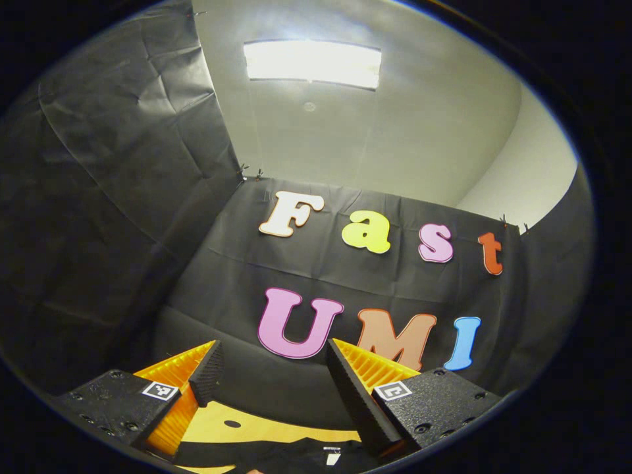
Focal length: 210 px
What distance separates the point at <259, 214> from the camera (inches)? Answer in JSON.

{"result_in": 41.9}

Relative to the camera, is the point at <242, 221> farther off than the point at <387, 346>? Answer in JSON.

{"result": true}

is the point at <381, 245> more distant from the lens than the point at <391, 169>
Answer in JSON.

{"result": false}

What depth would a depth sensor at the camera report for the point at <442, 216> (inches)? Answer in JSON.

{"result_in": 41.1}

